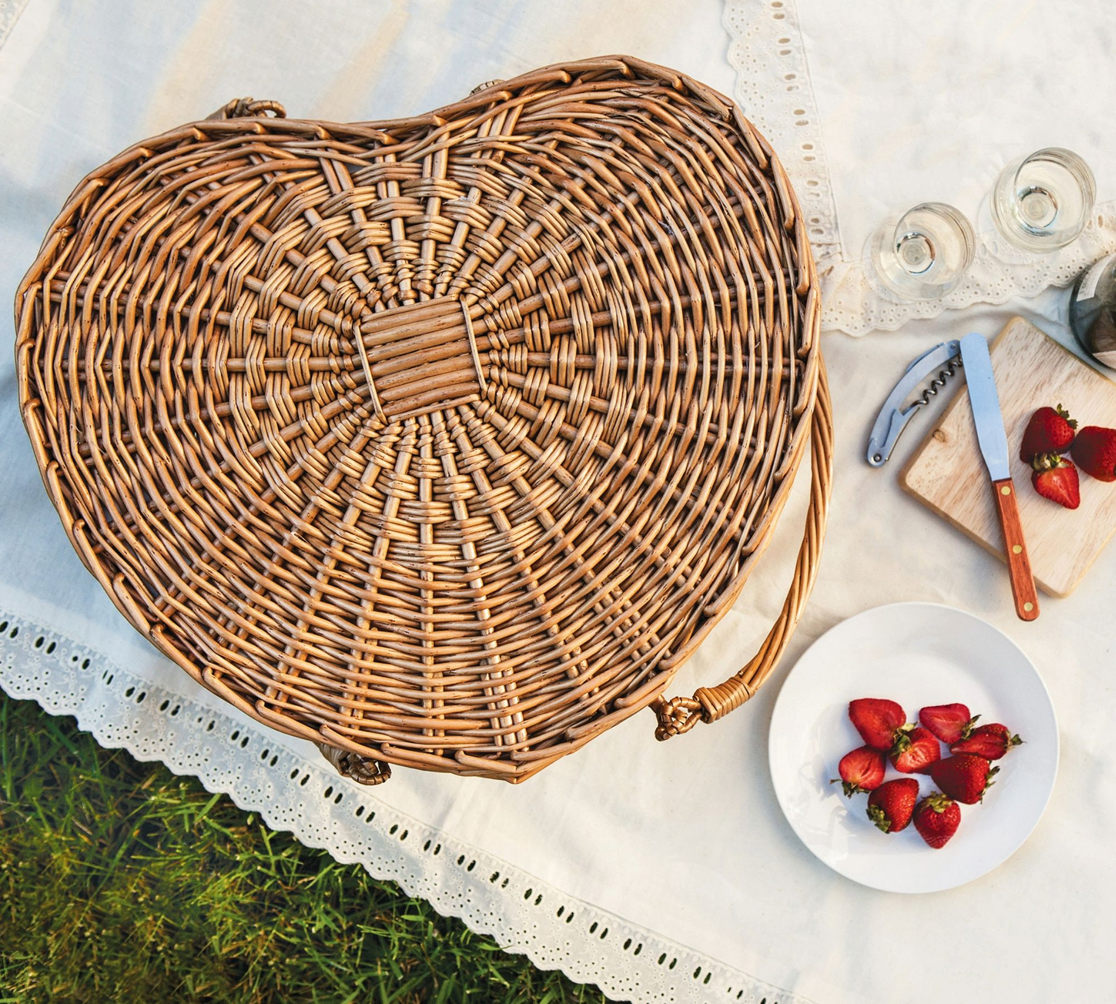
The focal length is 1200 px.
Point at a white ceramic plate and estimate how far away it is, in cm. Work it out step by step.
Position in the image: (914, 681)
Edges: (847, 875), (970, 614)
Apparent size = √((970 - 847)² + (875 - 614)²) = 289 px
Real size ≈ 20.0 cm
Distance = focal length · real size / apparent size = 1200 · 20.0 / 289 = 83.0 cm
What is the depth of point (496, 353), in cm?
67.2
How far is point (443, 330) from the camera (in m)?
0.668
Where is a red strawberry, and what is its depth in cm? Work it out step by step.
Position in the image: (987, 742)
Edges: (949, 747), (1019, 737)
Apparent size = √((1019 - 949)² + (747 - 737)²) = 71 px
Real size ≈ 4.8 cm
Distance = focal length · real size / apparent size = 1200 · 4.8 / 71 = 81.1 cm
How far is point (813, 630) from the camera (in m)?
0.848
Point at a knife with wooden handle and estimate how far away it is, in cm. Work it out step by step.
Position in the image: (999, 468)
Edges: (970, 334), (1030, 618)
Apparent size = √((1030 - 970)² + (618 - 334)²) = 290 px
Real size ≈ 19.9 cm
Distance = focal length · real size / apparent size = 1200 · 19.9 / 290 = 82.3 cm
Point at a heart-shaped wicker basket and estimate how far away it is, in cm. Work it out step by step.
Position in the image: (434, 408)
Edges: (27, 425), (825, 391)
Apparent size = √((825 - 27)² + (425 - 391)²) = 799 px
Real size ≈ 44.5 cm
Distance = focal length · real size / apparent size = 1200 · 44.5 / 799 = 66.8 cm
